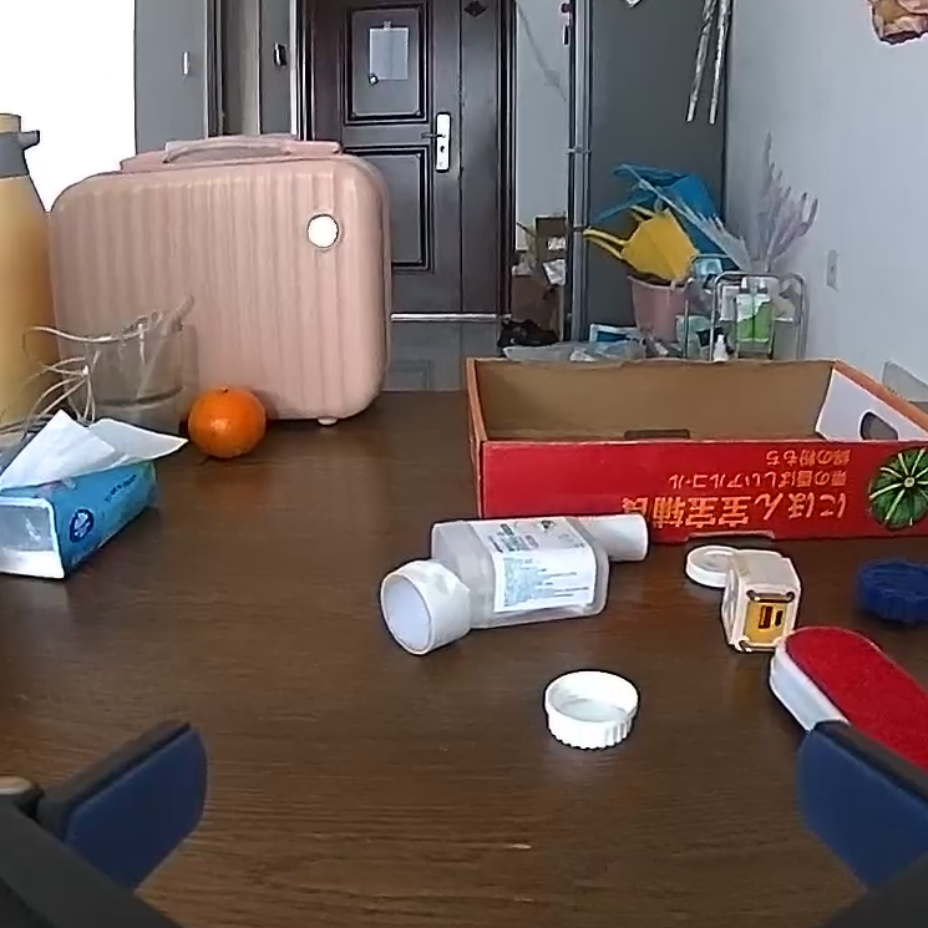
If a robot used the tissue pack's position as its estimate of where the white bottle located at (487, 573) is, which way would that estimate be off in the image, left or right?
left
Suppose the white bottle located at (487, 573) gets carried past the tissue pack to its far side. Would it go right or left across the image?
left
